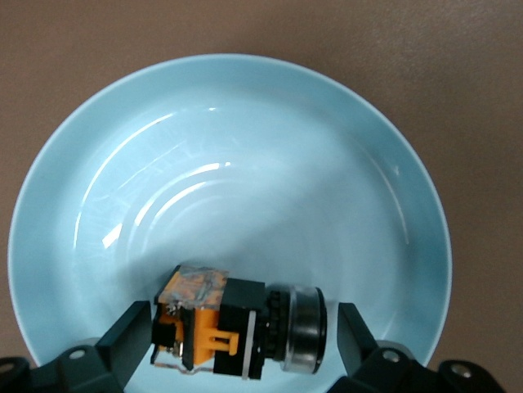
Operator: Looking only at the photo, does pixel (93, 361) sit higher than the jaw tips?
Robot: no
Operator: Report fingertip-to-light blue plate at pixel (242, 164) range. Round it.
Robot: about 8 cm
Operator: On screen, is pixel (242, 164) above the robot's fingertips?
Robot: yes
